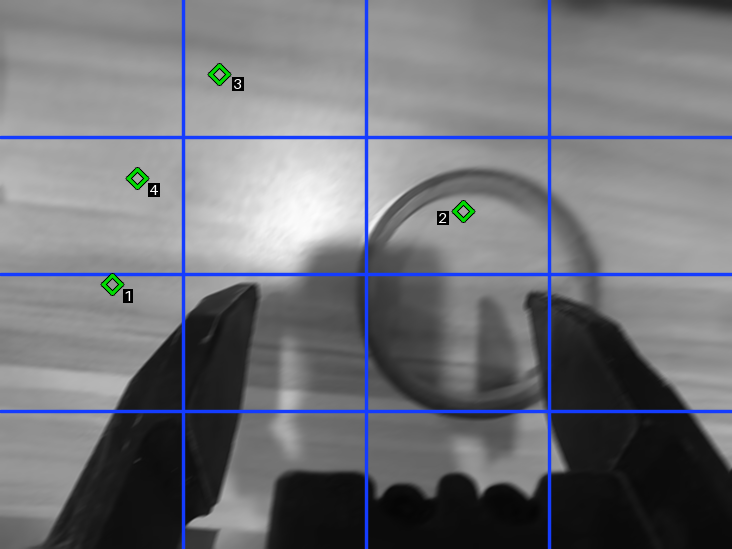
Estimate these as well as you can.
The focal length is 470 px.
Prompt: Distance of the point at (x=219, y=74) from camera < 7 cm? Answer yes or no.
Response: No

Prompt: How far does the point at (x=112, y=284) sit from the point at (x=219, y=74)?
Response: 8.6 cm

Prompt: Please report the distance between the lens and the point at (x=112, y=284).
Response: 16.9 cm

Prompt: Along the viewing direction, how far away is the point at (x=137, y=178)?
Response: 17.0 cm

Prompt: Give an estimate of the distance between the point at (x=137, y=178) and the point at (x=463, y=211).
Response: 12.1 cm

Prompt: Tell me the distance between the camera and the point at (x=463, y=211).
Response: 18.0 cm

